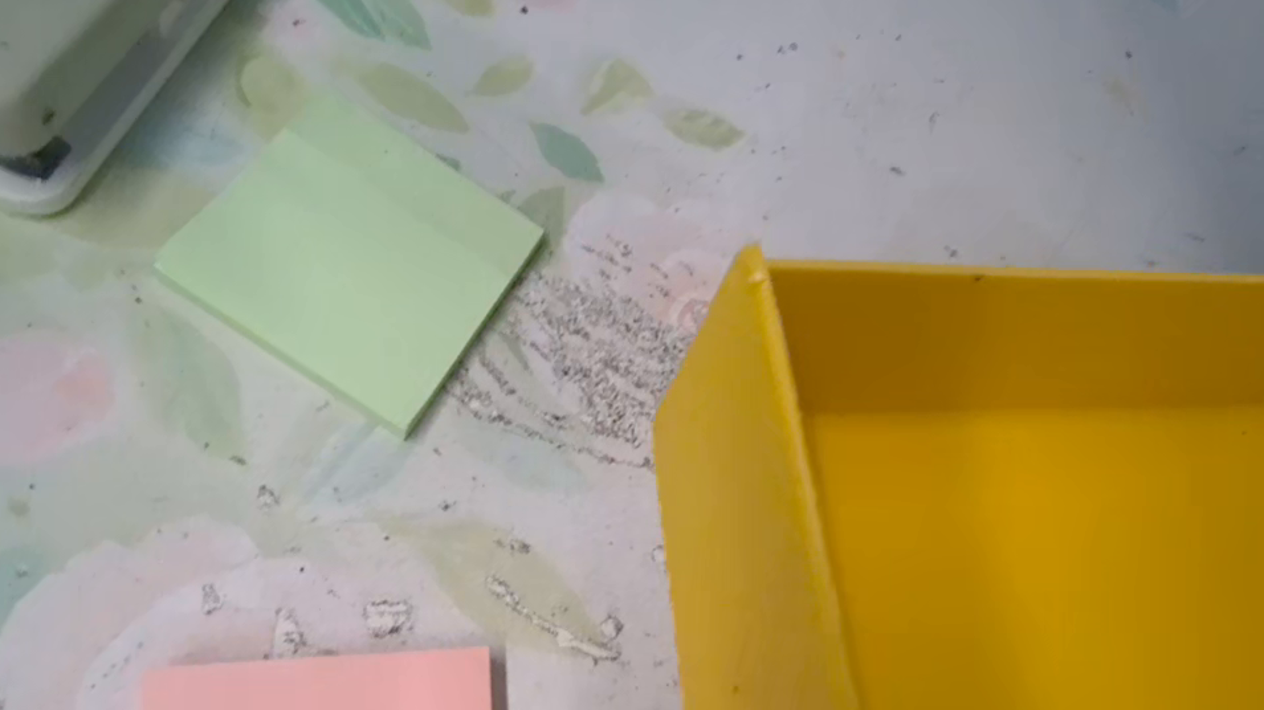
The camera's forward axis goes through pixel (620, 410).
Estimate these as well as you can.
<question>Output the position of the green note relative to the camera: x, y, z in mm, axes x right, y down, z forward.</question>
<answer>(-82, -47, 253)</answer>
